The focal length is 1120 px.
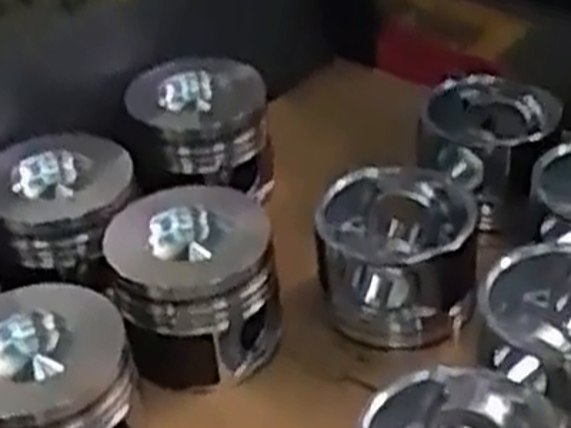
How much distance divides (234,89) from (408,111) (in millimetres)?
166

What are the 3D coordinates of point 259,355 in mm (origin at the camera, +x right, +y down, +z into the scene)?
(-19, 101, 795)

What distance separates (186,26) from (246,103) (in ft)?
1.043

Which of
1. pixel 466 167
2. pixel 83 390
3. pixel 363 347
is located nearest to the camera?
pixel 83 390

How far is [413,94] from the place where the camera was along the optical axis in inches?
41.19

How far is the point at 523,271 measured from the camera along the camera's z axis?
0.743 metres

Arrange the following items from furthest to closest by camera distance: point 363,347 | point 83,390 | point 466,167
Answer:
point 466,167, point 363,347, point 83,390

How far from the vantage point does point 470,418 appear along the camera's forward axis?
0.650m

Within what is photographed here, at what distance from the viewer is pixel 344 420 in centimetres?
77.5

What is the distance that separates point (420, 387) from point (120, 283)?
0.224 m

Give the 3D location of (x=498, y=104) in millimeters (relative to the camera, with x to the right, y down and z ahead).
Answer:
(176, -90, 912)

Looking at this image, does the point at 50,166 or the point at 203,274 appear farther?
the point at 50,166

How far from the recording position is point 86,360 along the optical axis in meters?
0.712

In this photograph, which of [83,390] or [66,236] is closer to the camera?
[83,390]

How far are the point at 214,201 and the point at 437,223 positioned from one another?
16.4 centimetres

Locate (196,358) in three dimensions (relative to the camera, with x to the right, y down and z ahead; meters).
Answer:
(-0.060, 0.099, 0.769)

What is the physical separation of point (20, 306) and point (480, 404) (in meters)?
0.301

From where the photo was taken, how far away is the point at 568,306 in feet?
2.410

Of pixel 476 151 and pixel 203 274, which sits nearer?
pixel 203 274

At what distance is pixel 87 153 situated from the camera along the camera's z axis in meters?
0.865

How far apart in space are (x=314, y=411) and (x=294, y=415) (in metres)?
0.018

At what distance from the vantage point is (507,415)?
0.641 m

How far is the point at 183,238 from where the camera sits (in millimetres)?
800
